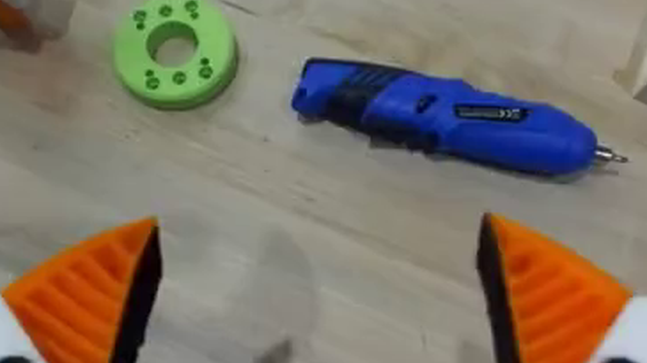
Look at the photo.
<question>the blue screwdriver how wide
I need it in mm.</question>
<answer>48 mm.</answer>
<question>Using depth, how far is the blue screwdriver @ (x=428, y=114) from the lime-green disc @ (x=172, y=16)? I need it in mm.</question>
<answer>201 mm.</answer>
<question>Depth of the blue screwdriver from the viewer? I need it in mm.</question>
<answer>429 mm.</answer>
<question>Estimate the actual length of the blue screwdriver. I need it in mm.</question>
<answer>225 mm.</answer>
